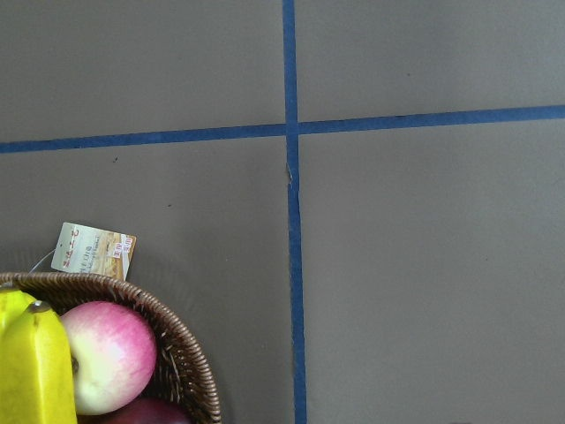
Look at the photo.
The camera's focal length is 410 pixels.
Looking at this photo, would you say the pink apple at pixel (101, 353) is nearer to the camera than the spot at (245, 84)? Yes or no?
yes

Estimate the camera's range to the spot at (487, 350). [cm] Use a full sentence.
Looking through the camera, the spot at (487, 350) is about 32.0 cm away.

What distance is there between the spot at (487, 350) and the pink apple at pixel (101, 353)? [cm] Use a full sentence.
The segment joining the spot at (487, 350) and the pink apple at pixel (101, 353) has a length of 28.8 cm.

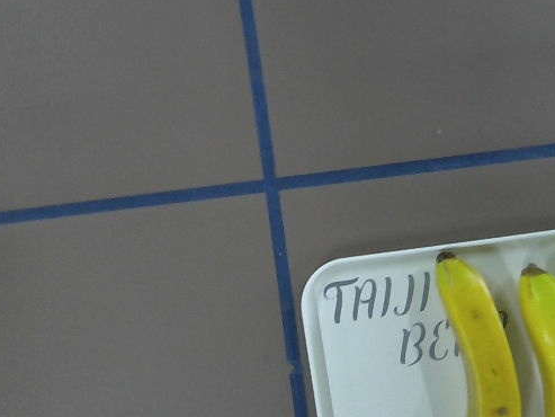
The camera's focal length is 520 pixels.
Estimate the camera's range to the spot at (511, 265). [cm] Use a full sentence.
Looking through the camera, the spot at (511, 265) is about 37.9 cm away.

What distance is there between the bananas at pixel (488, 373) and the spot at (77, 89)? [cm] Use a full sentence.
The segment joining the bananas at pixel (488, 373) and the spot at (77, 89) has a length of 35.6 cm.

